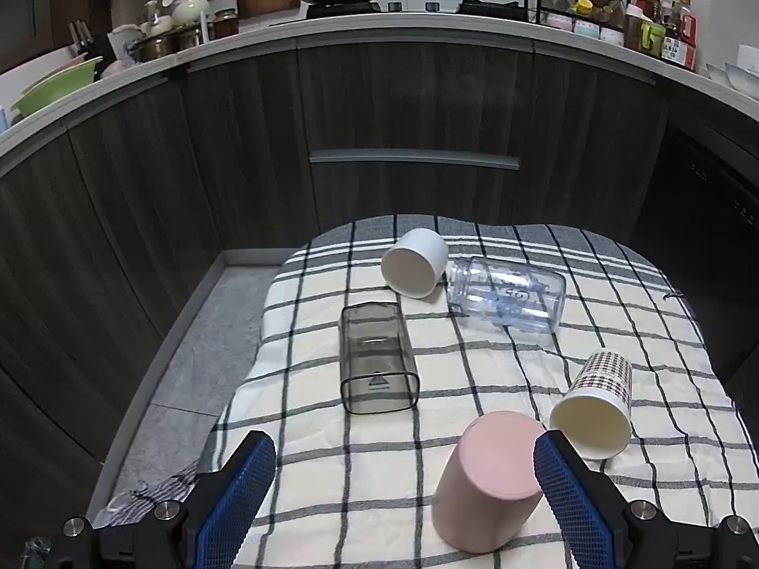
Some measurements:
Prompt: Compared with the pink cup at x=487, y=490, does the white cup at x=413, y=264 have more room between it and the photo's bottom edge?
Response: Yes

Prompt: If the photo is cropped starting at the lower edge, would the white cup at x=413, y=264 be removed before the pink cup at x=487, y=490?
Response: No

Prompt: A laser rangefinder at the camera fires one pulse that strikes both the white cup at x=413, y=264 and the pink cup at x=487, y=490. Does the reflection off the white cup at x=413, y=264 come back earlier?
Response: No

